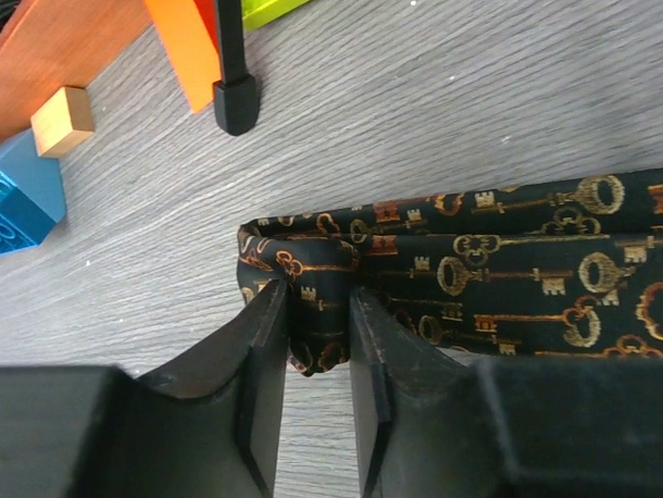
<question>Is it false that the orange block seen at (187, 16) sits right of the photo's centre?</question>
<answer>yes</answer>
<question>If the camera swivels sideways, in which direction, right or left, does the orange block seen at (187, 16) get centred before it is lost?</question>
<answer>left</answer>
